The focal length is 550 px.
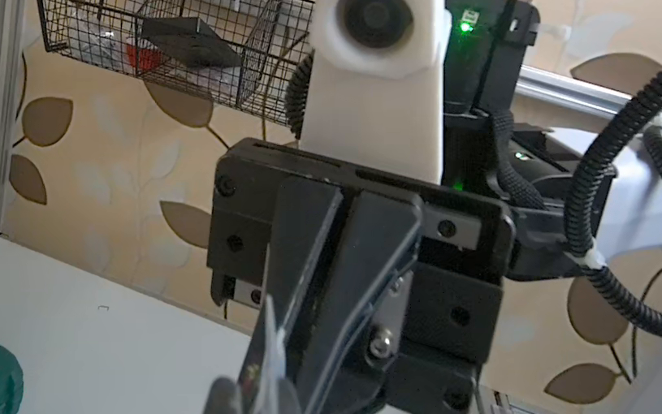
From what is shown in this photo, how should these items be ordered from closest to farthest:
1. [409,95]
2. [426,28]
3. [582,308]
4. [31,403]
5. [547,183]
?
[426,28]
[409,95]
[547,183]
[31,403]
[582,308]

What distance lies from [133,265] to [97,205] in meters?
0.11

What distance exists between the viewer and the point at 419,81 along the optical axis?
0.17 m

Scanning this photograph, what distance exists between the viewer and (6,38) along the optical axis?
70.0 cm

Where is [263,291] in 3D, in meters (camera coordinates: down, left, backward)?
(0.022, 0.021, -0.167)

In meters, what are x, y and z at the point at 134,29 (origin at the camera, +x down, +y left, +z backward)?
(-0.187, 0.223, -0.568)

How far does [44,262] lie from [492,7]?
0.71 metres

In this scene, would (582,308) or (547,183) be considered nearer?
(547,183)

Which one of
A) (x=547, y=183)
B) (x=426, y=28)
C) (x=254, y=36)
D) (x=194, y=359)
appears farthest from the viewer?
(x=194, y=359)

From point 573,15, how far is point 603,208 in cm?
44.7

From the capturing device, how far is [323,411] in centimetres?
17.4

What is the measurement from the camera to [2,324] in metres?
0.64

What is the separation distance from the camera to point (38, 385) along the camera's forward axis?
594 mm

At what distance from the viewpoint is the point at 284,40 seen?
66.4 cm

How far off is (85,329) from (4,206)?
0.990 ft

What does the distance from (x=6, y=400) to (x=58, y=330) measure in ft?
0.46

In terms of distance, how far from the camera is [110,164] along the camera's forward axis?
79.3cm

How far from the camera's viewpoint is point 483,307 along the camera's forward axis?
0.667 feet

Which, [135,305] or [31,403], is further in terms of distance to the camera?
[135,305]

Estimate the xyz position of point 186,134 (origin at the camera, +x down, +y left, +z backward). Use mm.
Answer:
(-101, 213, -766)

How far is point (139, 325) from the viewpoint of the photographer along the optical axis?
28.36 inches

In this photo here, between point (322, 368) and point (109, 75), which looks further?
point (109, 75)

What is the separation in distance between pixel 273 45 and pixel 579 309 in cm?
52.0
